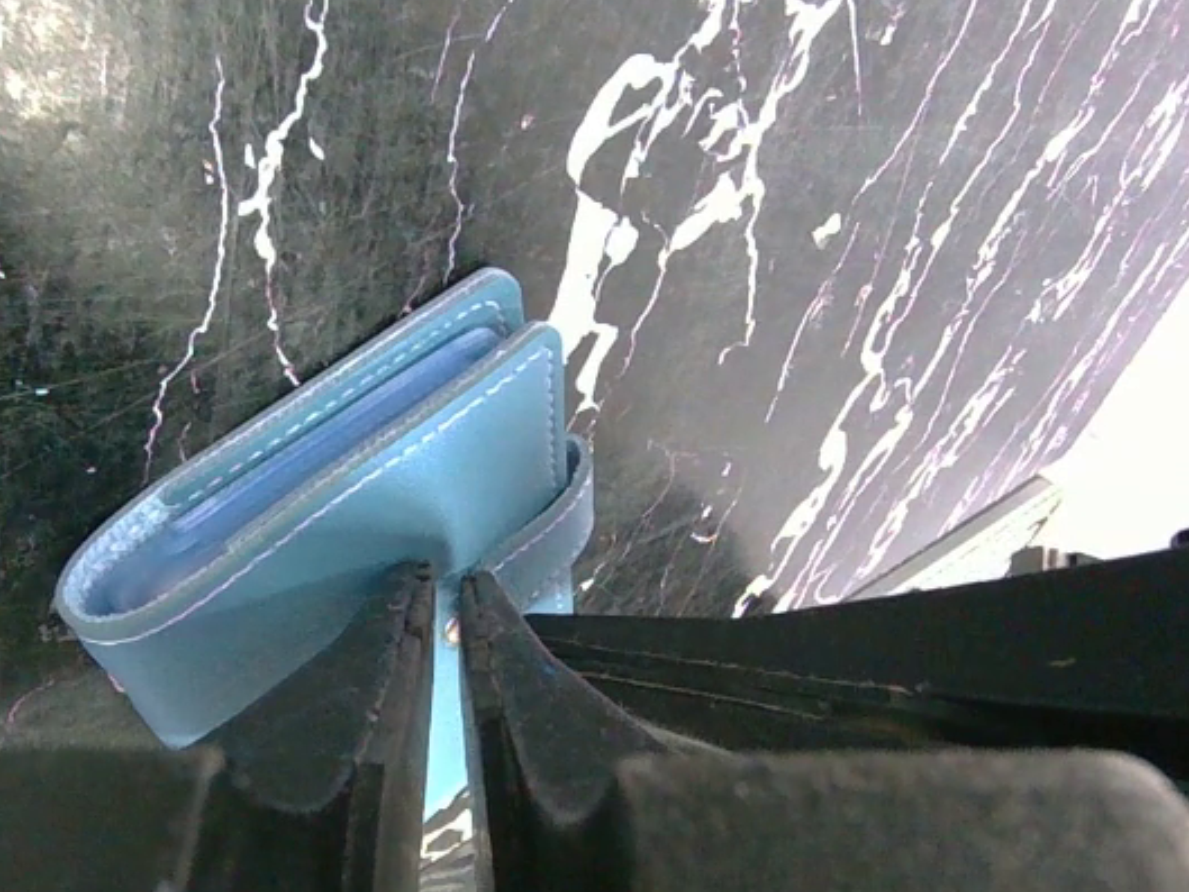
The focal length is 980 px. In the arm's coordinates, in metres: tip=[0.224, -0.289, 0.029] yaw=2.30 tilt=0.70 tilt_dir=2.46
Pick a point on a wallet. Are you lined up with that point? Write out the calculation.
Wallet: at (412, 463)
Where the gripper would land if it went straight down: (374, 519)
Gap right in the image ≈ -0.003 m
Gap up in the image ≈ 0.025 m
Image right, in the arm's axes = (cos(yaw), sin(yaw)) = (cos(2.30), sin(2.30)) = (-0.666, 0.746)
Image up, in the arm's axes = (-sin(yaw), cos(yaw)) = (-0.746, -0.666)
Move = gap right × image right + gap up × image up = -0.003 × (-0.666, 0.746) + 0.025 × (-0.746, -0.666) = (-0.017, -0.019) m
New position = tip + move = (0.224, -0.289) + (-0.017, -0.019) = (0.207, -0.308) m
Distance to move = √((-0.017)² + (-0.019)²) = 0.025 m
Lined up (within 0.02 m)? 0.025 ≥ 0.02, so no
